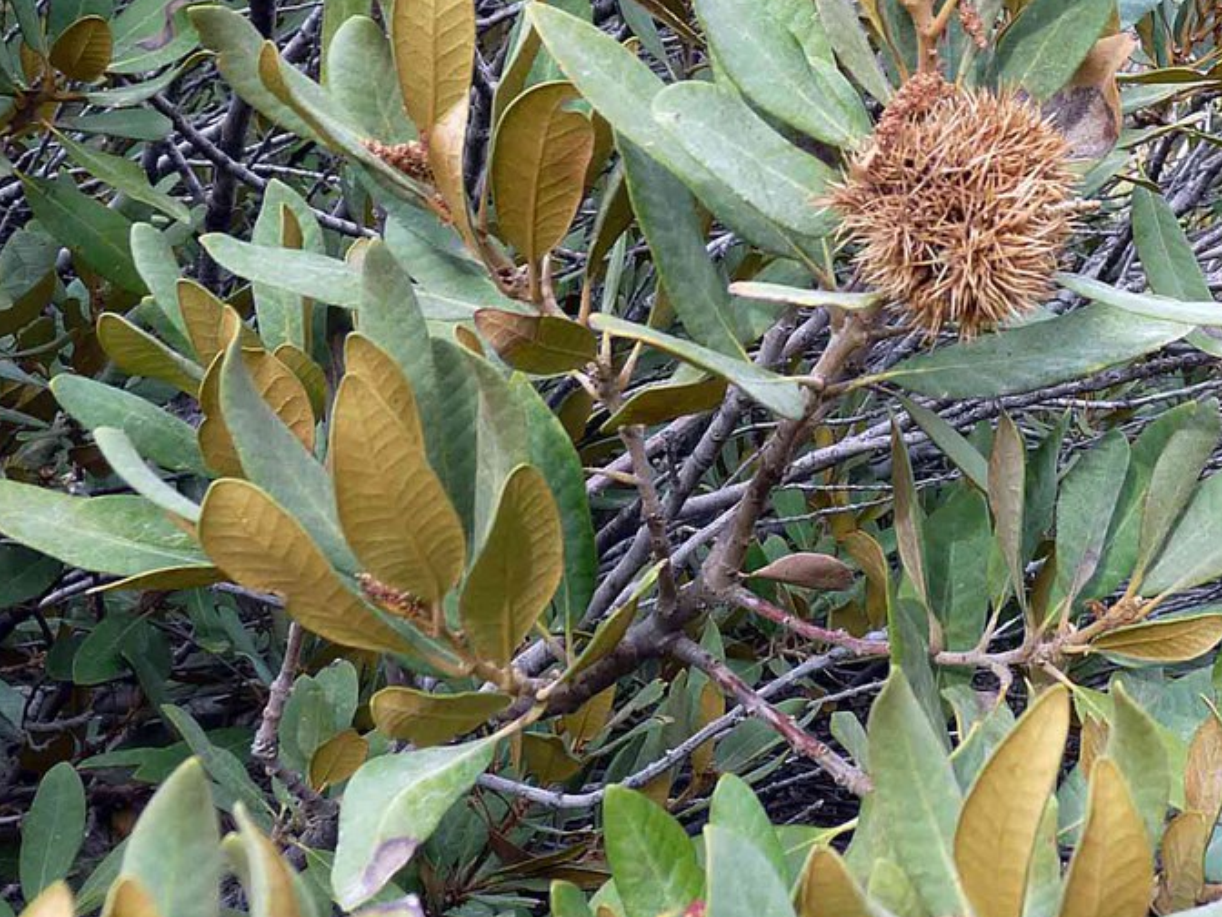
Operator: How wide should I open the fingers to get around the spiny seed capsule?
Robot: About 3.9 cm
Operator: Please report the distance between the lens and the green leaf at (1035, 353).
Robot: About 32.2 cm
